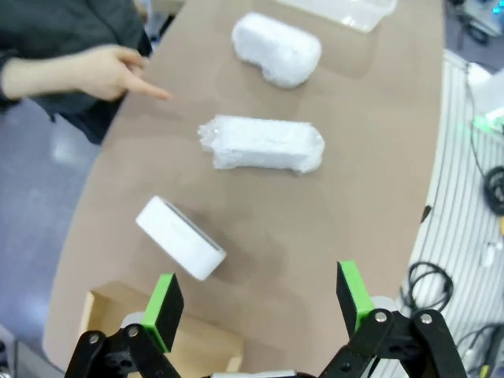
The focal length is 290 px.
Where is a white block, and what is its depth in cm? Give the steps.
Location: (176, 234)
Opposite edges: (145, 207), (214, 269)
Span in the image = √((214 - 145)² + (269 - 207)²) = 93 px
Physical span ≈ 13.3 cm
Depth = focal length × physical span / span in the image = 290 × 13.3 / 93 = 41.5 cm
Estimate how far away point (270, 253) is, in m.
0.453
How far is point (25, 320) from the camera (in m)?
1.282
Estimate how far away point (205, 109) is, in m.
0.486
